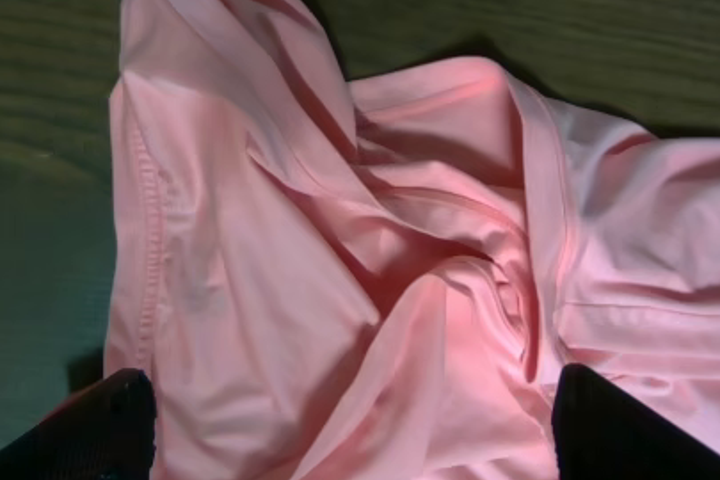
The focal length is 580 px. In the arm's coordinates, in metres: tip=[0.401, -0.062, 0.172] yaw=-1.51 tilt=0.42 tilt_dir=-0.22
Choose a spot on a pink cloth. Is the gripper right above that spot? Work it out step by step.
Pink cloth: at (415, 233)
Spot straight below the gripper: (295, 249)
Gap right in the picture ~ 0.054 m
Gap up in the picture ~ 0.006 m
Picture right, in the arm's axes = (cos(yaw), sin(yaw)) = (cos(-1.51), sin(-1.51)) = (0.061, -0.998)
Picture up, in the arm's axes = (-sin(yaw), cos(yaw)) = (0.998, 0.061)
Move = gap right * picture right + gap up * picture up = 0.054 * (0.061, -0.998) + 0.006 * (0.998, 0.061) = (0.009, -0.054) m
New position = tip + move = (0.401, -0.062) + (0.009, -0.054) = (0.410, -0.116) m
Length of the move = sqrt(0.009**2 + (-0.054)**2) = 0.055 m
Lined up (within 0.02 m)? 0.055 >= 0.02, so no
